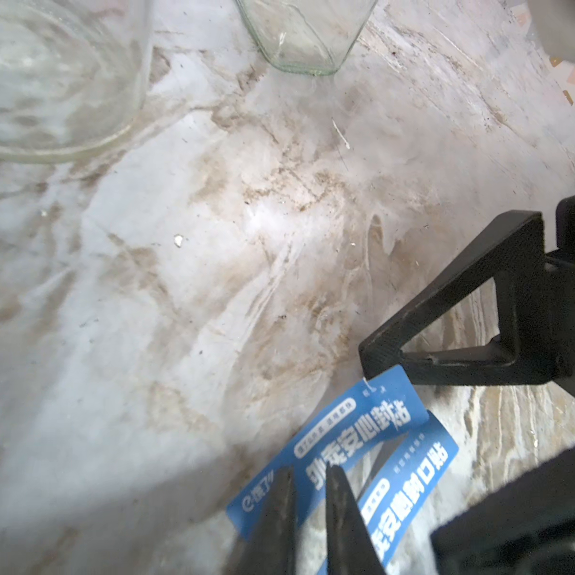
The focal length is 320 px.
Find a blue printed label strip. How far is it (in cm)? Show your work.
Pixel: (395, 496)
Edge pixels: (379, 472), (425, 501)
Apparent span = √((425 − 379)² + (501 − 472)²) = 54 px
Real span ≈ 2.0 cm
Depth = focal length × real span ÷ apparent span = 320 × 2.0 ÷ 54 = 11.9 cm
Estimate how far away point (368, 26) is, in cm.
23.4
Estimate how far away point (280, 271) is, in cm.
12.3
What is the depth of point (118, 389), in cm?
8.6
